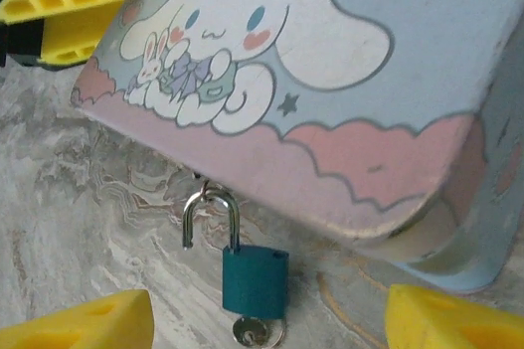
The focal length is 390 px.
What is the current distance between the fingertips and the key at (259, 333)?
2.5 in
